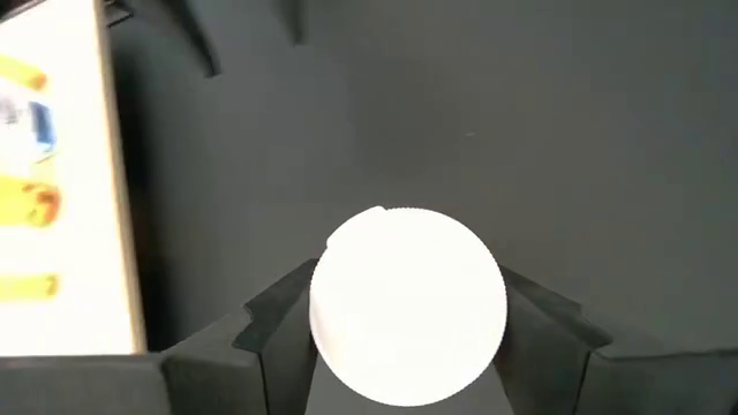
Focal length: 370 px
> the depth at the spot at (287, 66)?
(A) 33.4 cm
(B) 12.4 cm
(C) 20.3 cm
(A)
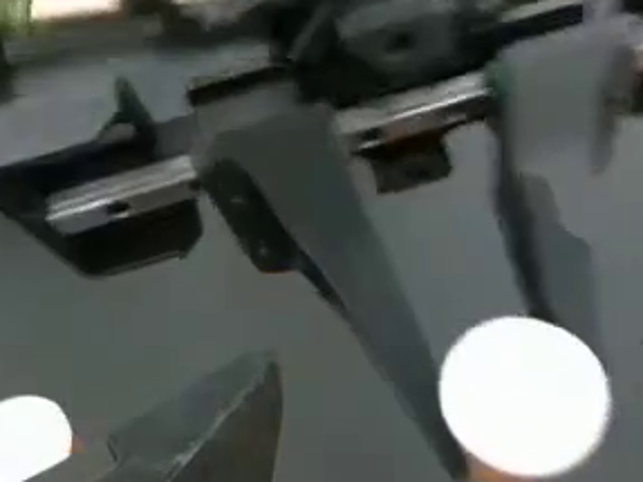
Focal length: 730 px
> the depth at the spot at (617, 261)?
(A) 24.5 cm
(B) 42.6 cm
(B)
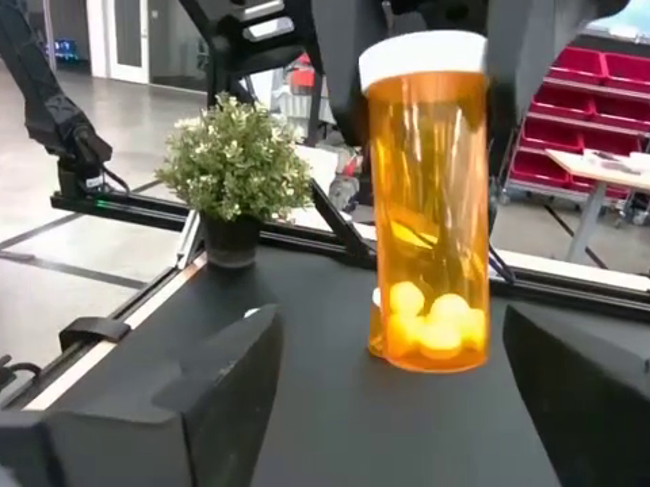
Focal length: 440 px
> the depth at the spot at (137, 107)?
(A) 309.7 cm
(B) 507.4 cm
(B)
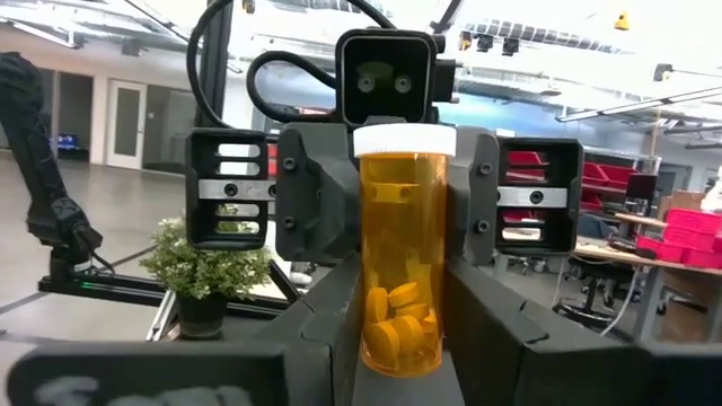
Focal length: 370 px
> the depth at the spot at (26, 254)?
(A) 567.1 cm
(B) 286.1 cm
(B)
